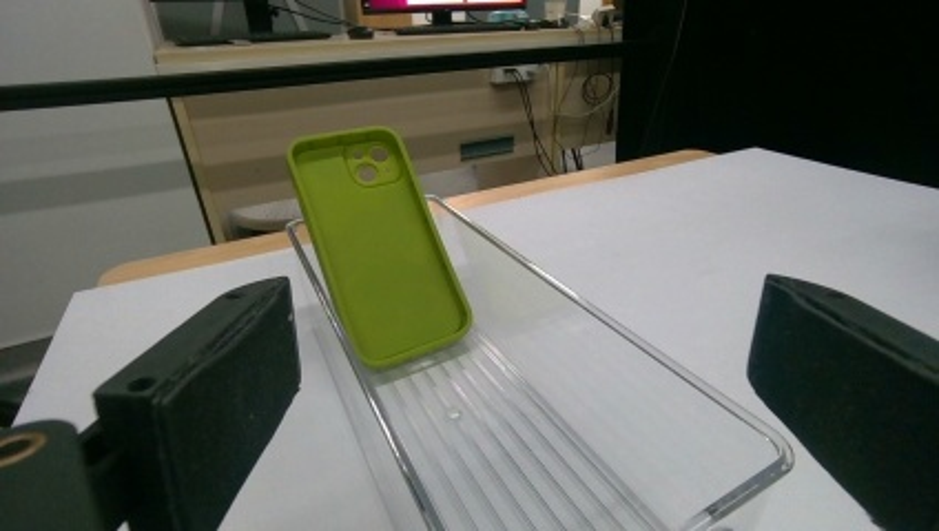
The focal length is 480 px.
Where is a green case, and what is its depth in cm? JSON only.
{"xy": [393, 284], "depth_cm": 29.2}
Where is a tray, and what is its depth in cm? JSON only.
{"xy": [552, 430], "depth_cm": 23.4}
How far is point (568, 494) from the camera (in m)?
0.203
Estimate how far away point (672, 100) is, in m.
1.428
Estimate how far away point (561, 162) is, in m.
1.806
